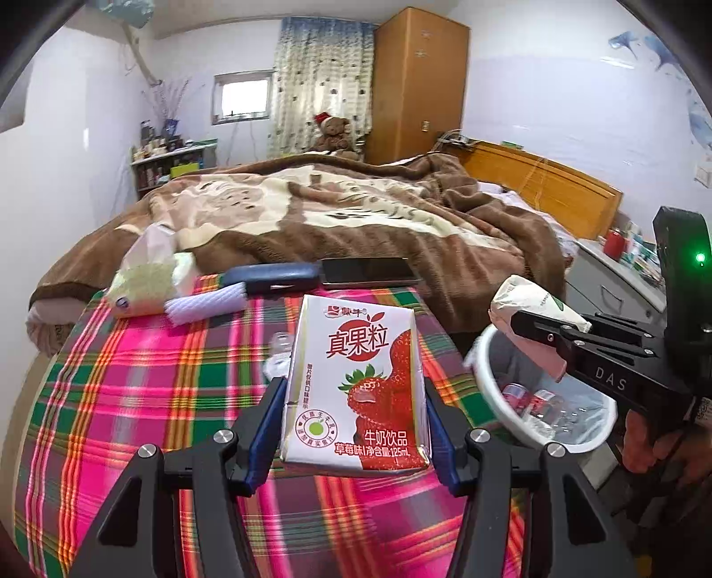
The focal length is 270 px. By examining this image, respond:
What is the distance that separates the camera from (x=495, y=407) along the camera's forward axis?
9.90 inches

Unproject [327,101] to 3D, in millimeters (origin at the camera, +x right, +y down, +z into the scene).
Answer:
(-240, -1961, 1979)

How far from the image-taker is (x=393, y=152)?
1.80m

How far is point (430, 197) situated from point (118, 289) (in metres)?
1.30

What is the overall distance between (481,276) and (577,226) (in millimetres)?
773

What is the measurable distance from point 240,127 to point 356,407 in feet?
9.05

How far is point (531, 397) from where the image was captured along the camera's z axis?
1.086 feet

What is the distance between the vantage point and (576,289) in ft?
2.32

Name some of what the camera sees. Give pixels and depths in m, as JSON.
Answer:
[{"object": "white waste bin", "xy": [490, 378], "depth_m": 0.277}, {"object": "strawberry milk carton", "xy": [356, 387], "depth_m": 0.094}, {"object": "wrapper", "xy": [525, 303], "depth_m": 0.175}, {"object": "plaid tablecloth", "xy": [147, 391], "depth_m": 0.228}]

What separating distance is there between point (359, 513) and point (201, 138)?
284.3 centimetres

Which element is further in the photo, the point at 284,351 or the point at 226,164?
the point at 226,164

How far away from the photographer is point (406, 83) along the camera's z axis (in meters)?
1.42

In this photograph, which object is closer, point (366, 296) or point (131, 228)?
point (366, 296)

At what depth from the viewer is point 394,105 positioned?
5.354 feet

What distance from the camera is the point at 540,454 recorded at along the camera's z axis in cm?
6.3

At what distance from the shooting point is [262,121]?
1.98 m

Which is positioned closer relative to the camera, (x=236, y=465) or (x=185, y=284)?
(x=236, y=465)

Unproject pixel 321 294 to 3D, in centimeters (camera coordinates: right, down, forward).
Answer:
(-4.4, -2.5, 38.7)
